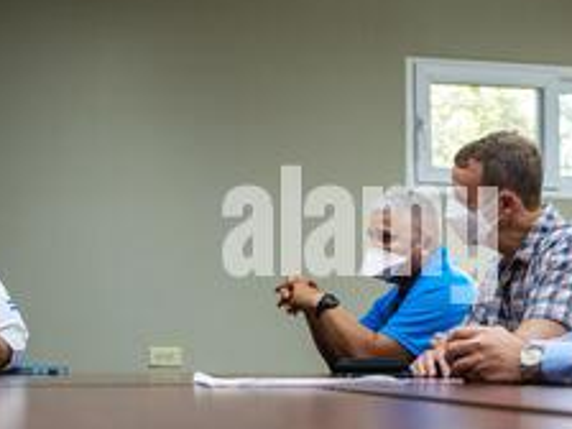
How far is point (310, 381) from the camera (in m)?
1.527
